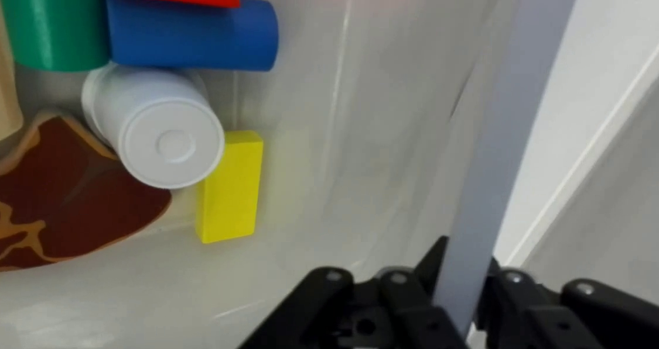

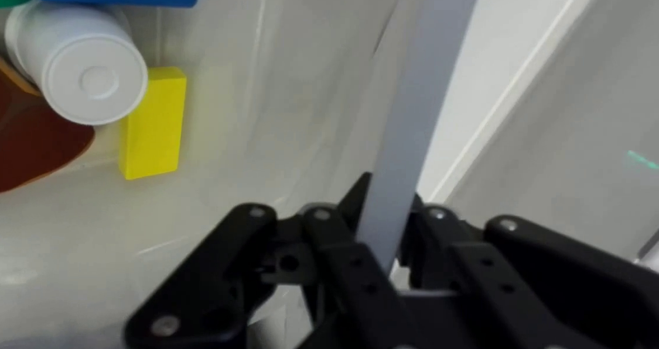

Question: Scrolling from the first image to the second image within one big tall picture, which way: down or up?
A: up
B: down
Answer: B

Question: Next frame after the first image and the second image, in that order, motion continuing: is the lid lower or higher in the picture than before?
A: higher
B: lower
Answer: A

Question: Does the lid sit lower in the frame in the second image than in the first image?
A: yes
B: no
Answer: B

